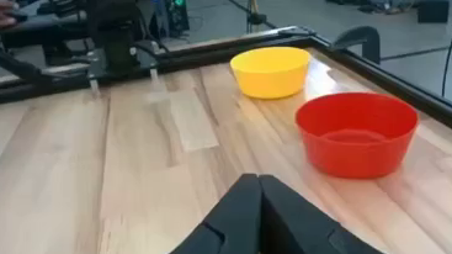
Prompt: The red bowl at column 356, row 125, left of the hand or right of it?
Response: Right.

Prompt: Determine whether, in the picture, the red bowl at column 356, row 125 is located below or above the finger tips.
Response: Above.

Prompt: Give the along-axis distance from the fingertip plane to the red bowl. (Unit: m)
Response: Around 0.322 m.

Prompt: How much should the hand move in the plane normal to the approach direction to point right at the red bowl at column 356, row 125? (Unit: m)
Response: Right 0.136 m, down 0.107 m.

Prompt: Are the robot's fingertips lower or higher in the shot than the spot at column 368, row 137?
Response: Lower.

